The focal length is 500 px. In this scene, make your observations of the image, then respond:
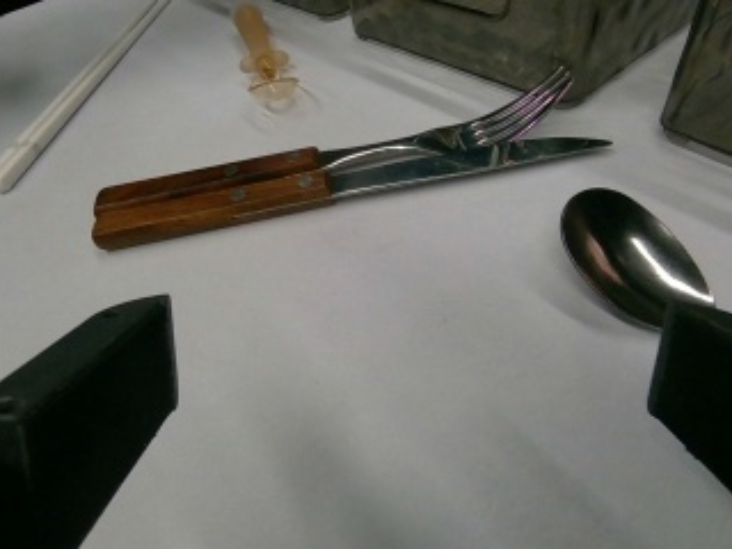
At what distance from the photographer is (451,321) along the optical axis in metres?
0.152

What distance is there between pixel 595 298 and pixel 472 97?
0.402 ft

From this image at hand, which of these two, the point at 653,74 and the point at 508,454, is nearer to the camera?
the point at 508,454

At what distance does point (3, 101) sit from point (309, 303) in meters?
0.296

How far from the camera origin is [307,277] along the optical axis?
0.174 metres

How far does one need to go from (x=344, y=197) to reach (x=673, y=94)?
0.127 m

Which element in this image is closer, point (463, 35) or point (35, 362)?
point (35, 362)

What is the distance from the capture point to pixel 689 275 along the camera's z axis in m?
0.138

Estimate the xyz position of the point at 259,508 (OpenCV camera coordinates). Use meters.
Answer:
(-0.027, 0.059, 0.125)

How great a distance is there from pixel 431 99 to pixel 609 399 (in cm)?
15.9

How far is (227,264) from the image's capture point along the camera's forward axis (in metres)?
0.185

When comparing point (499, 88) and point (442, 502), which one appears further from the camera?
point (499, 88)

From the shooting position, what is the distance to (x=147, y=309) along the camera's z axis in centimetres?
8.2

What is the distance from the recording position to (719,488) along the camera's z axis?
11.1 centimetres

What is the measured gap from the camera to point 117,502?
0.132 meters

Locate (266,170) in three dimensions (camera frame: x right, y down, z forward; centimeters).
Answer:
(-4.1, -4.3, 20.3)

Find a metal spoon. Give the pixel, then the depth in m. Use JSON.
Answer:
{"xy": [632, 250], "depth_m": 0.139}

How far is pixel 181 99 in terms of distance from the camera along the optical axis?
0.908ft
